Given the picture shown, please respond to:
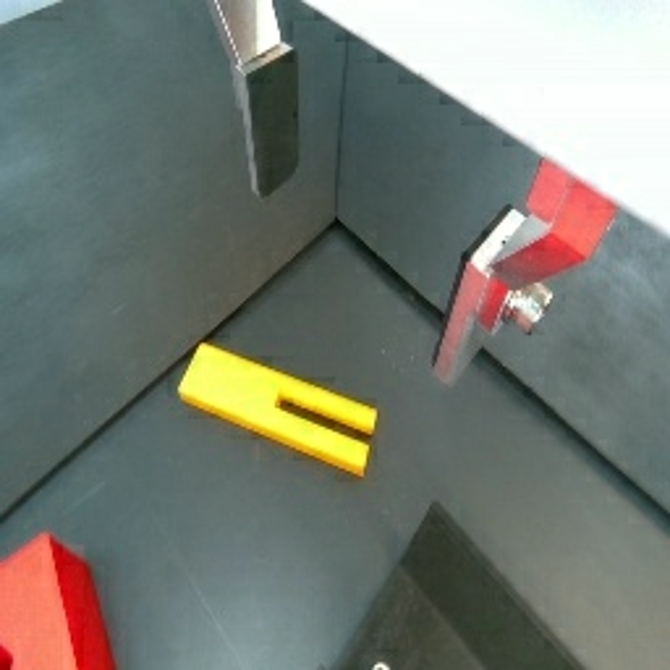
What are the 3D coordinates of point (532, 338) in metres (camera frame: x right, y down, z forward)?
(0.161, 0.001, 0.320)

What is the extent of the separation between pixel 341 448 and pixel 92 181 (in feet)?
0.771

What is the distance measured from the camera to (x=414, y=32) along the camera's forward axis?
0.071 m

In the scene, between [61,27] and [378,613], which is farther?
[61,27]

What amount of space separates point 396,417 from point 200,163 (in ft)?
0.735

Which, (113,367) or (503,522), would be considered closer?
(503,522)

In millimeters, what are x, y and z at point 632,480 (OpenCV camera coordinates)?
(216, 76, 288)

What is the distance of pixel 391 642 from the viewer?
0.803 ft

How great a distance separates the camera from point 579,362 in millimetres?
304

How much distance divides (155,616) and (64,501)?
9.8 cm

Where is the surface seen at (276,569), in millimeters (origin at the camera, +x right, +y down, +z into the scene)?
(-34, 115, 271)

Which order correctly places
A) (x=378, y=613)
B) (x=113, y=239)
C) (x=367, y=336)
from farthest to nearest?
(x=367, y=336) > (x=113, y=239) > (x=378, y=613)

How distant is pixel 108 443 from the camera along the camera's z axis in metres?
0.312

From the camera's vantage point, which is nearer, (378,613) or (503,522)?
(378,613)

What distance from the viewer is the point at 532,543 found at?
0.277 m

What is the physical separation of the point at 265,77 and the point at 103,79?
23.5cm

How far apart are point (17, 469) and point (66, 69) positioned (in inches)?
8.48

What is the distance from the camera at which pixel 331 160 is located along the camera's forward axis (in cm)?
40.7

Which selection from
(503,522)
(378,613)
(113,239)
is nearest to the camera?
(378,613)

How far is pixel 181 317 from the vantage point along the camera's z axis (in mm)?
338

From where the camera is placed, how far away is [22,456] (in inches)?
11.20

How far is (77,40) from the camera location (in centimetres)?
29.2

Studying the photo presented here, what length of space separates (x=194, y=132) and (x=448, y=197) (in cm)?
21.9
